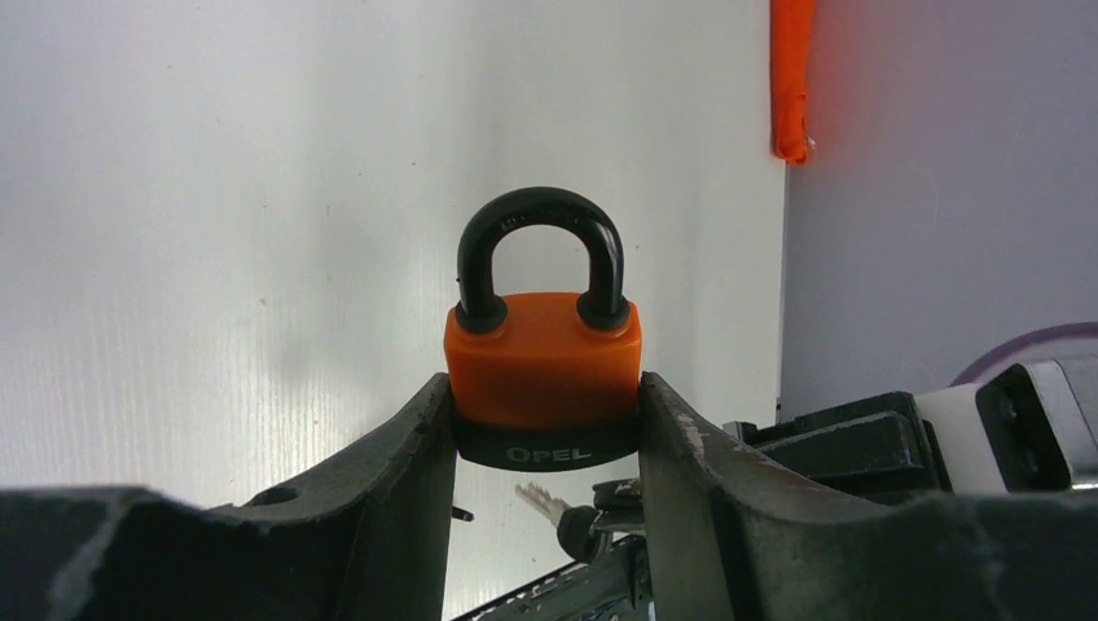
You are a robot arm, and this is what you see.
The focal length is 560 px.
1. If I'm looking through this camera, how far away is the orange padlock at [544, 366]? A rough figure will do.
12 cm
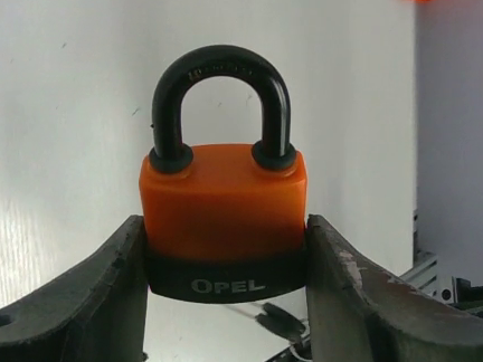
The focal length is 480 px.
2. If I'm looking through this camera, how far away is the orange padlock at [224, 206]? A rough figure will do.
12 cm
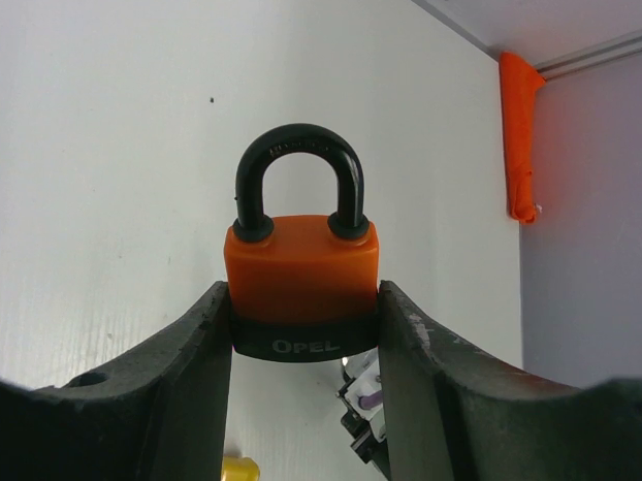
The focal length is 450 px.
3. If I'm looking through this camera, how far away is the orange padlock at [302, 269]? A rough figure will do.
12 cm
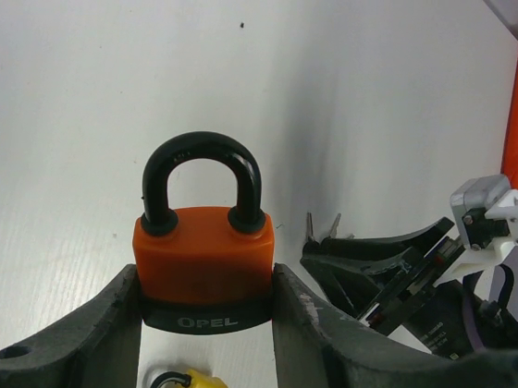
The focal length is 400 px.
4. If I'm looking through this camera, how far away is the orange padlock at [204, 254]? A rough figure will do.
12 cm
